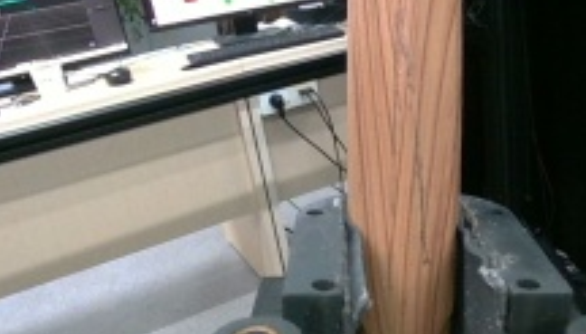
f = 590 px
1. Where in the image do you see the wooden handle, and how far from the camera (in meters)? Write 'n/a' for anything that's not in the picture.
<402, 134>, 0.09 metres
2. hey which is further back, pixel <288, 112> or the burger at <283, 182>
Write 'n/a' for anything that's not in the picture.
n/a
